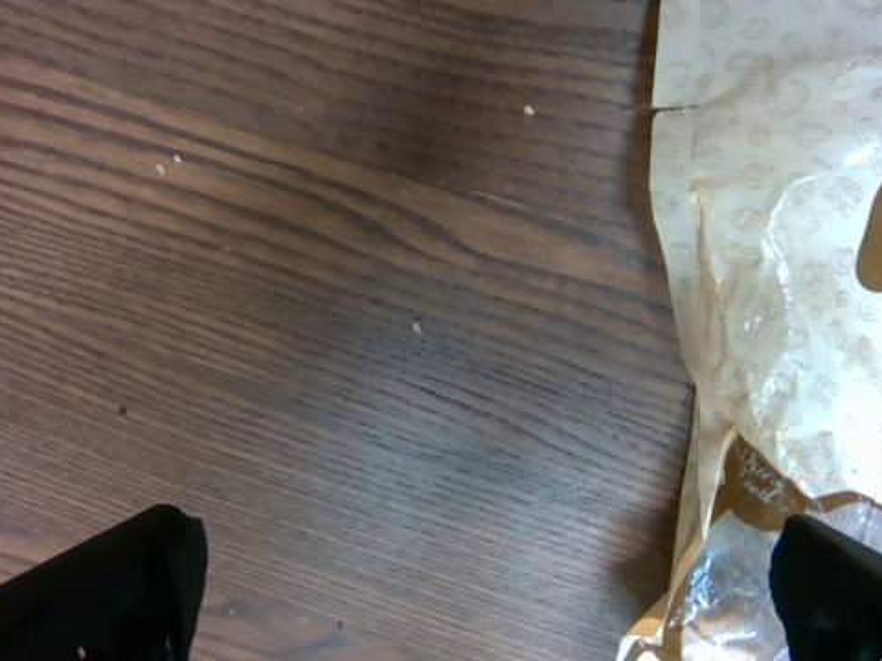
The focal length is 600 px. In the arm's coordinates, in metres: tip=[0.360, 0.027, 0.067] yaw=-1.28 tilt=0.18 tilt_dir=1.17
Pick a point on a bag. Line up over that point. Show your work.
Bag: at (860, 168)
Where the gripper would land: (514, 365)
Gap right in the picture ≈ 0.066 m
Gap up in the picture ≈ 0.056 m
Picture right, in the arm's axes = (cos(yaw), sin(yaw)) = (cos(-1.28), sin(-1.28)) = (0.287, -0.958)
Picture up, in the arm's axes = (-sin(yaw), cos(yaw)) = (0.958, 0.287)
Move = gap right × picture right + gap up × picture up = 0.066 × (0.287, -0.958) + 0.056 × (0.958, 0.287) = (0.073, -0.047) m
Target = tip + move = (0.360, 0.027) + (0.073, -0.047) = (0.433, -0.020) m
Length of the move = √(0.073² + (-0.047)²) = 0.087 m
Lined up before moving (within 0.02 m)? 0.087 ≥ 0.02, so no
